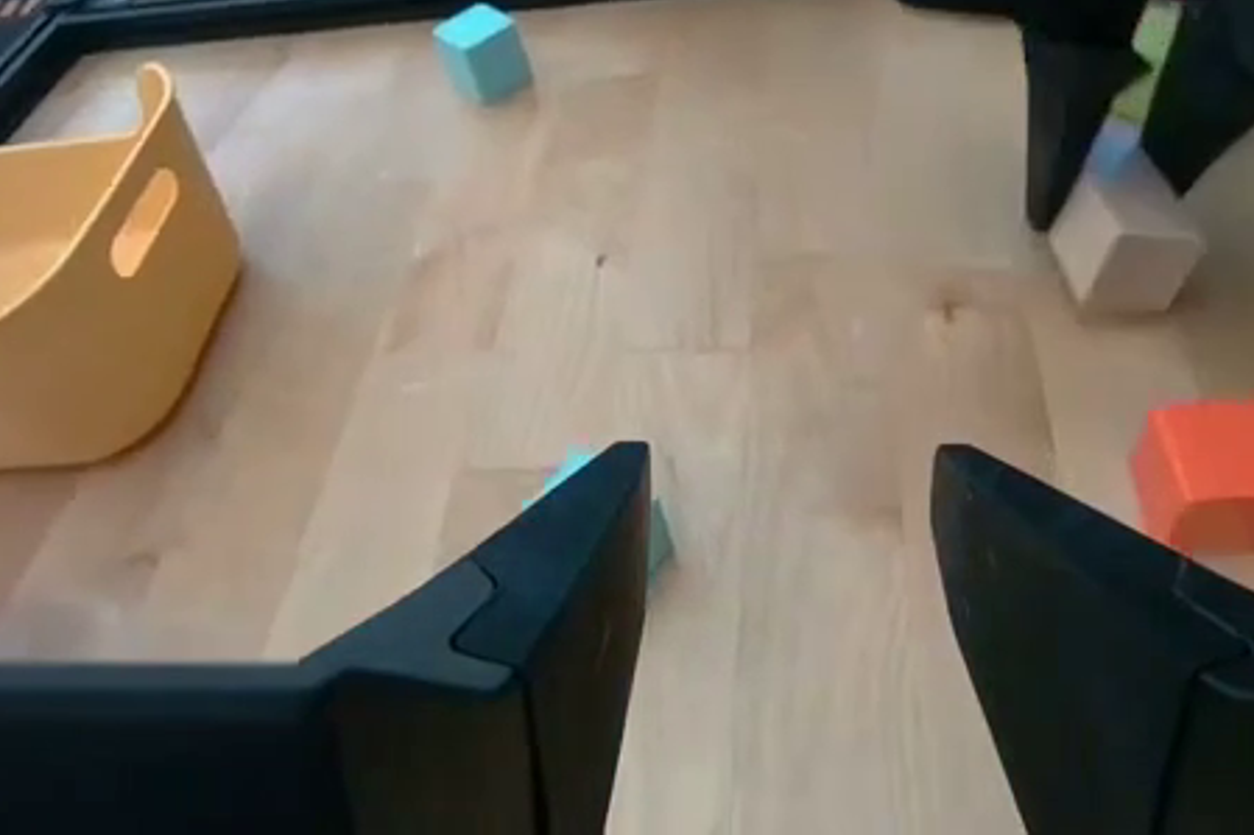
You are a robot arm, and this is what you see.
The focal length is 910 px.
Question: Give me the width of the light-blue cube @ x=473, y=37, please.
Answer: 4 cm.

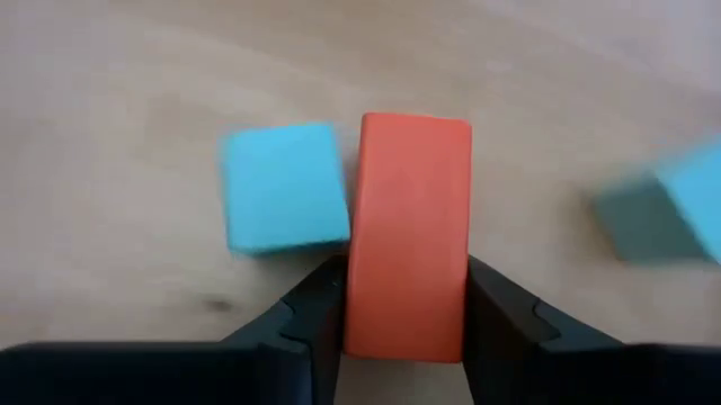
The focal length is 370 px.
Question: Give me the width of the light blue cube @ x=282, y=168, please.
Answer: 3 cm.

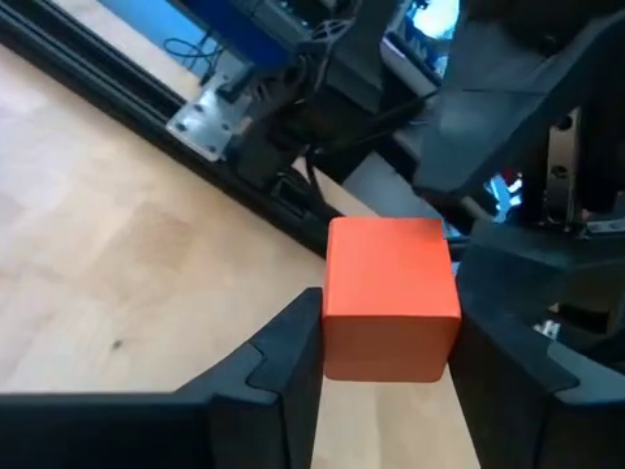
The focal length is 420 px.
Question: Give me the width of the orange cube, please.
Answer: 3 cm.

